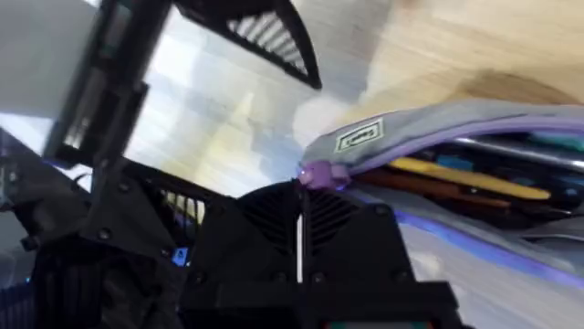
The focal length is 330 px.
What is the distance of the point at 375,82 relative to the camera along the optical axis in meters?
0.288

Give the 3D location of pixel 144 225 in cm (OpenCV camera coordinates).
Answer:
(-8.7, 3.8, 19.3)

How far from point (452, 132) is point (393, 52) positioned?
0.404ft

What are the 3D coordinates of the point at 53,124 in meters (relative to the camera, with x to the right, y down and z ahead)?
(-0.111, -0.016, 0.152)

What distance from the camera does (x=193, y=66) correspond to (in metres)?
0.378

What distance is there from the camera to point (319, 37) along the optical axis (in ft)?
0.998

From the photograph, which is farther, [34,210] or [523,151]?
[34,210]

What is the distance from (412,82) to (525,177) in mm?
109

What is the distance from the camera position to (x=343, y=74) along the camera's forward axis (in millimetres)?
300

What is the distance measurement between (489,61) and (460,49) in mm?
23

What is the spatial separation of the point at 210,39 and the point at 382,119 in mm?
219

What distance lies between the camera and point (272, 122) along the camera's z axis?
343 mm

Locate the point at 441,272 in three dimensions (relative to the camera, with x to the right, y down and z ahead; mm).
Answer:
(126, 98, 290)

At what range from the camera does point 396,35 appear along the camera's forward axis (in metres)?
0.273

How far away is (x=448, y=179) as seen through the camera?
23.5 centimetres

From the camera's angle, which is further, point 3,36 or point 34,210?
point 34,210

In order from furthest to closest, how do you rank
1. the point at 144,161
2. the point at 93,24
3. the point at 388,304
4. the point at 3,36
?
1. the point at 144,161
2. the point at 93,24
3. the point at 3,36
4. the point at 388,304

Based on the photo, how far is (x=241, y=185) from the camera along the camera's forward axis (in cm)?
37.5

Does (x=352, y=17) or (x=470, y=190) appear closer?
(x=470, y=190)

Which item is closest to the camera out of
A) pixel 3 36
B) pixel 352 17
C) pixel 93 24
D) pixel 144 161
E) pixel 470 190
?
pixel 3 36

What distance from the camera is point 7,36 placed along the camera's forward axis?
4.85 inches

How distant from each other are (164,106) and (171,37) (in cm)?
8.1

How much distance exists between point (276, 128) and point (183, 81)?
134 mm
